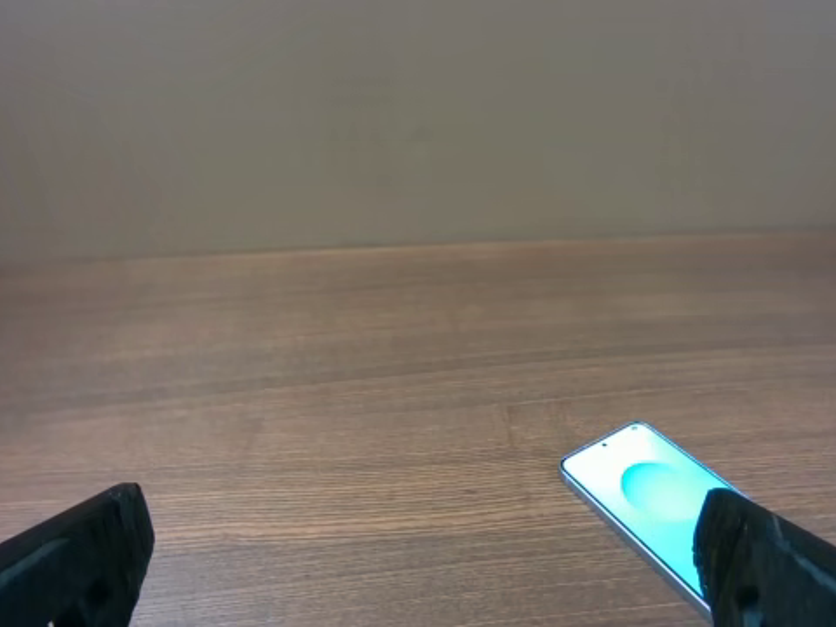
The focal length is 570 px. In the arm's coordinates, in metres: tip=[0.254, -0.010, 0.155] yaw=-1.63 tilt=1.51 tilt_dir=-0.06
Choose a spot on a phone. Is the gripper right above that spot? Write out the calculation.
Phone: at (634, 476)
Spot straight below the gripper: below the image
Offset right in the image ≈ 0.110 m
Offset up in the image ≈ 0.163 m
Image right, in the arm's axes = (cos(yaw), sin(yaw)) = (cos(-1.63), sin(-1.63)) = (-0.059, -0.998)
Image up, in the arm's axes = (-sin(yaw), cos(yaw)) = (0.998, -0.059)
Move = offset right × image right + offset up × image up = 0.110 × (-0.059, -0.998) + 0.163 × (0.998, -0.059) = (0.156, -0.119) m
New position = tip + move = (0.254, -0.010) + (0.156, -0.119) = (0.410, -0.129) m
Length of the move = √(0.156² + (-0.119)²) = 0.196 m
Lined up (within 0.02 m)? 0.196 ≥ 0.02, so no
